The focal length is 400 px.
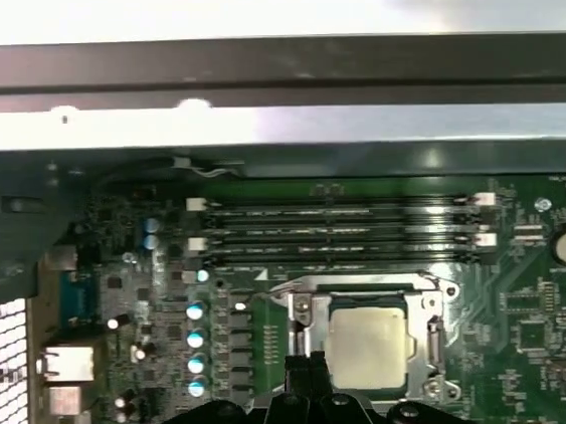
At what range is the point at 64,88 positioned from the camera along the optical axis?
0.071 metres

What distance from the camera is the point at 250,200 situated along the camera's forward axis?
0.217m

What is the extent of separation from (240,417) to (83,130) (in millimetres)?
79

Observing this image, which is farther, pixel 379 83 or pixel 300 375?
pixel 300 375

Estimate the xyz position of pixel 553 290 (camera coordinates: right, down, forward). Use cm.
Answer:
(14.9, 4.3, 21.7)

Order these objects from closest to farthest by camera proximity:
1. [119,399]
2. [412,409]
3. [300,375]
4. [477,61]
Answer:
1. [477,61]
2. [412,409]
3. [300,375]
4. [119,399]

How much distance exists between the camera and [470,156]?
170 millimetres

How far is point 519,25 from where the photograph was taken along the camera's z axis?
2.70 inches

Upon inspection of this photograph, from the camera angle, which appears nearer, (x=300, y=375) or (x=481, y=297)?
(x=300, y=375)

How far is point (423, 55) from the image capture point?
6.9 centimetres

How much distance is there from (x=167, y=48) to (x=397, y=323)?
18.3 cm

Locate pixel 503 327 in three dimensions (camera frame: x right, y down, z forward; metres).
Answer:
(0.121, 0.063, 0.217)

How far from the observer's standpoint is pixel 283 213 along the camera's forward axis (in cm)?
21.7

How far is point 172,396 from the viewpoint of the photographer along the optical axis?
0.712 feet

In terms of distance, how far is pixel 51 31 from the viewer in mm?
70

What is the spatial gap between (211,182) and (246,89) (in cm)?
15.1

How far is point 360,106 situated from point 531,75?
1.18 inches

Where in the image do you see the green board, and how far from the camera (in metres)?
(526, 373), 0.216 metres
